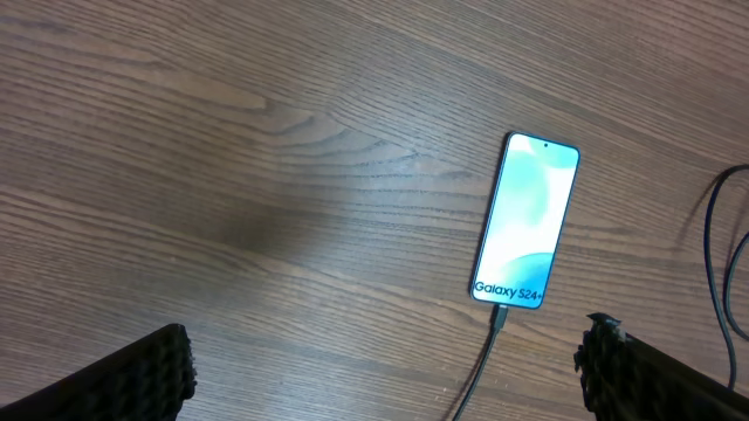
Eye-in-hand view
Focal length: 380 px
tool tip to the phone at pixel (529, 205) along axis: 24 centimeters.
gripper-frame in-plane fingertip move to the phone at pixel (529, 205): 14 centimeters right, 7 centimeters down.
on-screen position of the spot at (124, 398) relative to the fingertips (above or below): Below.
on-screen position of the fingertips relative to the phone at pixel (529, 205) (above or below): Below.
